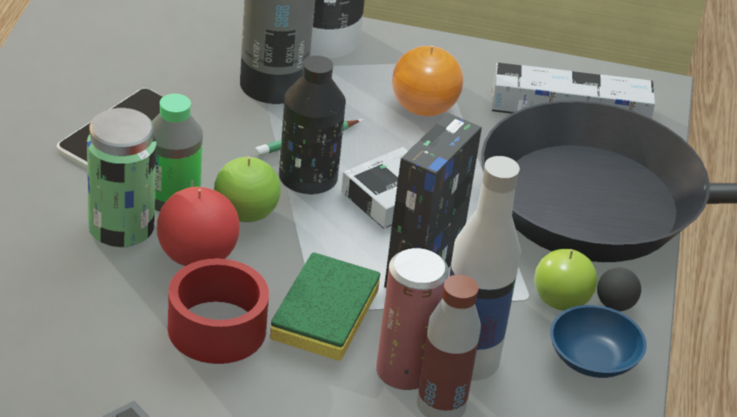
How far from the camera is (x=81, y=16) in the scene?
6.830ft

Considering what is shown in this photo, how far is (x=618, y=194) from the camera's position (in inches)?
75.23

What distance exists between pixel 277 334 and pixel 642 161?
1.629 ft

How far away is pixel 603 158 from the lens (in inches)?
77.03

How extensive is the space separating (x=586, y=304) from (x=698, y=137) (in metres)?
1.58

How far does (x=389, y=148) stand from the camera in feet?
6.37

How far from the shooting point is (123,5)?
6.915 feet

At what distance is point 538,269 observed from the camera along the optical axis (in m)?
1.75

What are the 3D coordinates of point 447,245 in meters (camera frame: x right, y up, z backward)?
(0.077, -0.036, -1.764)

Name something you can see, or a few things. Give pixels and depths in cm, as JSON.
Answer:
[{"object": "box", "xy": [434, 189], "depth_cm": 166.7}]

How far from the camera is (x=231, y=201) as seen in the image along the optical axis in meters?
1.79

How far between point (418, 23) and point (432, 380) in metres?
0.86

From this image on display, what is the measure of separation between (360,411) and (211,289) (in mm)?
196

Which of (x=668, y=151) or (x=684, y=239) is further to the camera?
(x=684, y=239)

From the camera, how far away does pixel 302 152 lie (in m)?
1.83

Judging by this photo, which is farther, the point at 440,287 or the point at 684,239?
the point at 684,239

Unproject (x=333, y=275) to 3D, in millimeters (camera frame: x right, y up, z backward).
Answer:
(-34, -65, -1737)

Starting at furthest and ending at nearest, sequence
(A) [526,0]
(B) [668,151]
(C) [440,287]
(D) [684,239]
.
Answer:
(D) [684,239] > (A) [526,0] > (B) [668,151] > (C) [440,287]
